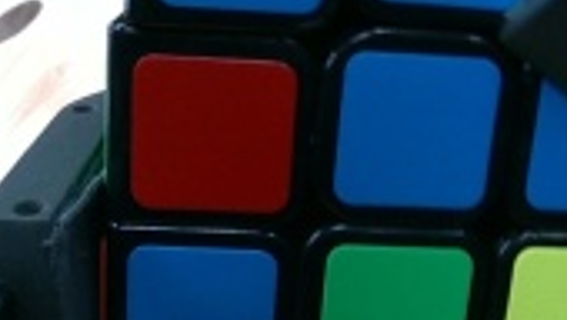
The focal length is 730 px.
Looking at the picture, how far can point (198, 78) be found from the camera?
7.7cm

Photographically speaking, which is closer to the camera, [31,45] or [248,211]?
[248,211]

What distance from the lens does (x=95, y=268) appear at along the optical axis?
82mm

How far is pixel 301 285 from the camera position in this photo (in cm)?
8.2

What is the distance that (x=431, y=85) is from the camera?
0.076 meters

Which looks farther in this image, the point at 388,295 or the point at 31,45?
the point at 31,45

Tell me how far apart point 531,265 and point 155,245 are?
4.2 centimetres

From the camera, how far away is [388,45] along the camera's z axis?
0.076 metres

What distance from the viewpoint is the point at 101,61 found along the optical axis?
0.394 metres

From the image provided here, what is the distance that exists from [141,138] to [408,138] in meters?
0.029

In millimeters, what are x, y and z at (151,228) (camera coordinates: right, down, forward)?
(-15, 8, 81)

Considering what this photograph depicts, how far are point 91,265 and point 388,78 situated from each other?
0.039m

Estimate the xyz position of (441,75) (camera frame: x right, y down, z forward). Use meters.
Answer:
(0.017, -0.009, 0.076)

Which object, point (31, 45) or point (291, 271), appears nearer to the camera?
point (291, 271)

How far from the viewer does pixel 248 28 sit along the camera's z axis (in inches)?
3.02

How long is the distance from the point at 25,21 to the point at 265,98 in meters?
0.447

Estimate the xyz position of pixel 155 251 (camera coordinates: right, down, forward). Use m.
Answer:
(-0.014, 0.010, 0.081)

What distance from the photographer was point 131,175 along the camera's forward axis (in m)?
0.080

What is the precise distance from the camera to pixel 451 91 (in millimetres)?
76

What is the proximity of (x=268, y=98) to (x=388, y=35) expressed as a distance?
0.014m
